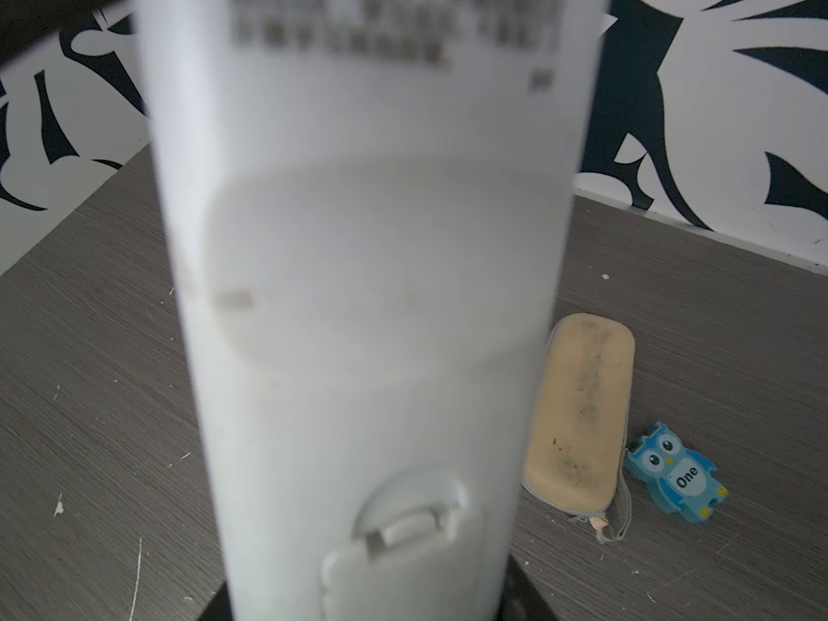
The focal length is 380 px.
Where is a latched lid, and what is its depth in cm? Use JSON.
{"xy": [403, 574], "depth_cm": 5.6}
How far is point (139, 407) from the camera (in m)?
0.425
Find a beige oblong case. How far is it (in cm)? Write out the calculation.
Location: (578, 414)
Edges: (562, 510), (602, 317)
Size in pixels = √((602 - 562)² + (510 - 317)²) = 197 px
Physical size ≈ 17.5 cm
Distance = focal length × physical size / size in pixels = 380 × 17.5 / 197 = 33.8 cm
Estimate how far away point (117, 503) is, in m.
0.381
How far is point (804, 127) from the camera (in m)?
0.379
